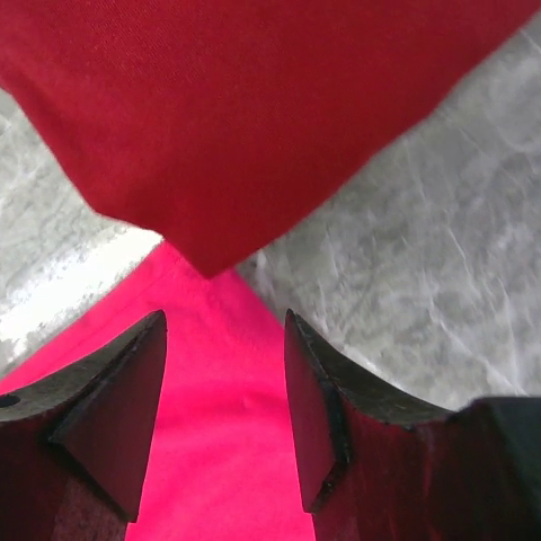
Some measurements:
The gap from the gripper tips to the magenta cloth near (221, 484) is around 4.1 inches.
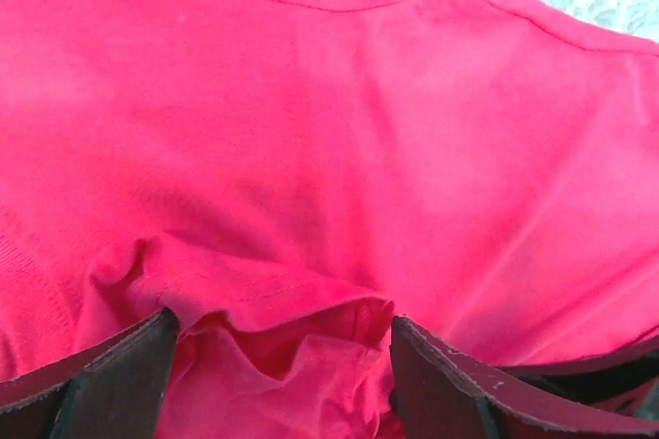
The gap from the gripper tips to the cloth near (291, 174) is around 2.7 inches.
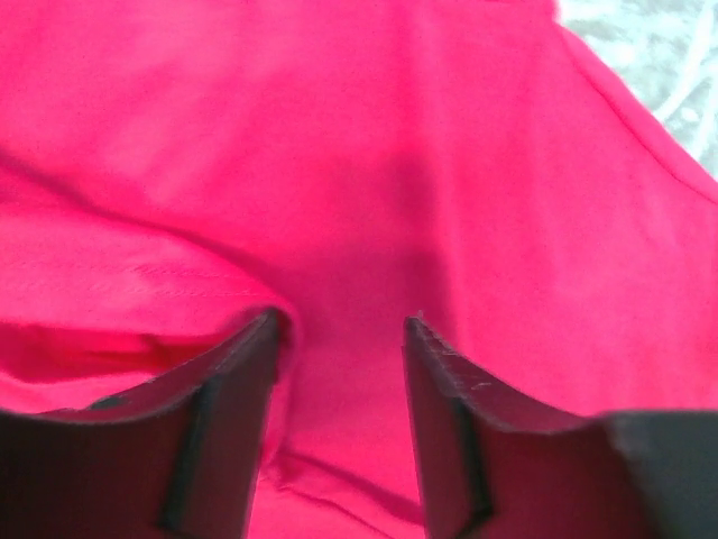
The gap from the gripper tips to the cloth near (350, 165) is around 2.6 inches.
